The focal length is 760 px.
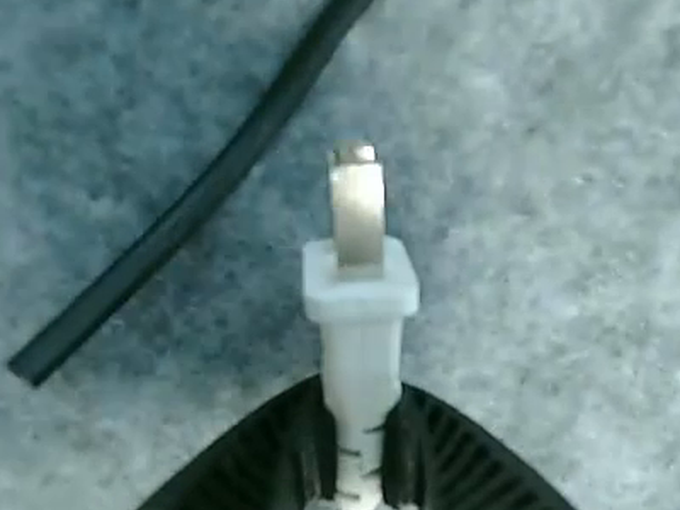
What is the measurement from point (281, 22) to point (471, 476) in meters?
0.08

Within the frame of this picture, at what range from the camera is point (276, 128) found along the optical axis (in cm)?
12.5

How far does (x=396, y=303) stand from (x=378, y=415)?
0.02 metres

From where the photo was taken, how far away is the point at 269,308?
0.418 ft

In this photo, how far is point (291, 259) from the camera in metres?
0.13

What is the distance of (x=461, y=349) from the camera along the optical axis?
13.0 cm

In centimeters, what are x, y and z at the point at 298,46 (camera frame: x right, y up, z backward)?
(-0.7, 3.3, -12.4)

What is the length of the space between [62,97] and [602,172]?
0.291 feet

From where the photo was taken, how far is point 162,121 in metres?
0.12

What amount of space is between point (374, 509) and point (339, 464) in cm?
1.9

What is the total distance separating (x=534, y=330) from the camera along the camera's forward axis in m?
0.13

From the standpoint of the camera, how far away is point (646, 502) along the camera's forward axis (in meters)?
0.13

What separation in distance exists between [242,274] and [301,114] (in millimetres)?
28

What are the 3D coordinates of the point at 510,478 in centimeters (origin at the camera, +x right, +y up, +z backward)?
(2.3, -3.0, -10.0)

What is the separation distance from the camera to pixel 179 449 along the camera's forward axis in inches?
5.04

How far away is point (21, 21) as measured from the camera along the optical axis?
12.2 centimetres

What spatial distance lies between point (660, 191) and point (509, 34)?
0.04 meters

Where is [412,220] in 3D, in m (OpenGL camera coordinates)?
(0.012, 0.006, -0.128)
